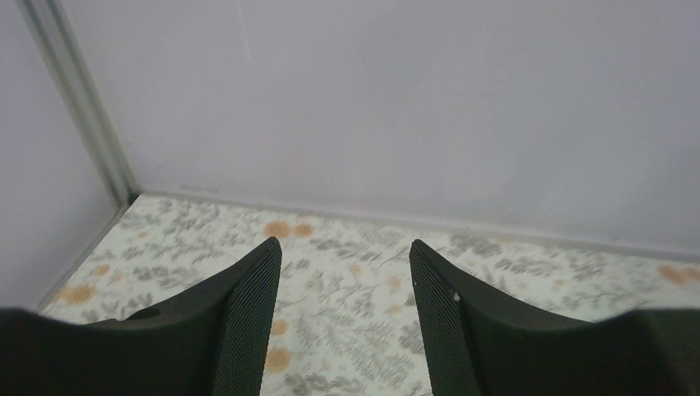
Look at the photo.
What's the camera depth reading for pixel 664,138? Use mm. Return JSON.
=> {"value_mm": 463}
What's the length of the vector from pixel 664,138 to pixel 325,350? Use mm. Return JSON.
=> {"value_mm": 513}
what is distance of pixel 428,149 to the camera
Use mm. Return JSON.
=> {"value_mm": 504}
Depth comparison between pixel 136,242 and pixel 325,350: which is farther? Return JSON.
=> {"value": "pixel 136,242"}
